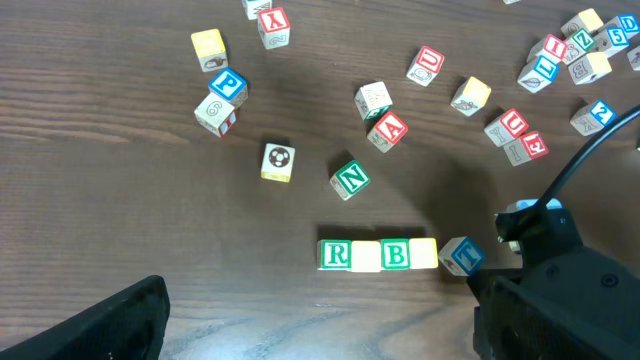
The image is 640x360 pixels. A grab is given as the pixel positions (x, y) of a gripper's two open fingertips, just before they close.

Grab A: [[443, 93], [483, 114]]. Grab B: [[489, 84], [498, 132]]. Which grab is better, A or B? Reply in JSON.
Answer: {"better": "A", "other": "misses"}

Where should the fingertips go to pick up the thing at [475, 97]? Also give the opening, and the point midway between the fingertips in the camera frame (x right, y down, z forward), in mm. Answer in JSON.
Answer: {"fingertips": [[447, 89], [482, 111]], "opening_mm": 53, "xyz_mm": [182, -101, 410]}

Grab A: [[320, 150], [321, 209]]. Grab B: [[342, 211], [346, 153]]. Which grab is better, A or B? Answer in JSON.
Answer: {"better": "B", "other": "slips"}

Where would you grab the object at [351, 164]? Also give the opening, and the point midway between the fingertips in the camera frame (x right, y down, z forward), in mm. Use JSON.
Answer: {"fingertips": [[334, 160], [364, 202]], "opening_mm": 57, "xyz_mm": [30, 1, 360]}

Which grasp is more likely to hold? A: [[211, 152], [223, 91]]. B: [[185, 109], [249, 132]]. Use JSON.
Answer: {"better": "B", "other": "finger_hits_object"}

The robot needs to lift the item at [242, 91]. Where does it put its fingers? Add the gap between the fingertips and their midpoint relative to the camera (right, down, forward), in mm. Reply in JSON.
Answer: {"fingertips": [[200, 97], [248, 116]], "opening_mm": 56, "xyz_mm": [-107, -81, 357]}

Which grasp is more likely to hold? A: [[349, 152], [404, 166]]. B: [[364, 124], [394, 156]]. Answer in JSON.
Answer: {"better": "B", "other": "slips"}

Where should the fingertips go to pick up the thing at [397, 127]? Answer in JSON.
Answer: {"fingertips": [[360, 153], [403, 115]]}

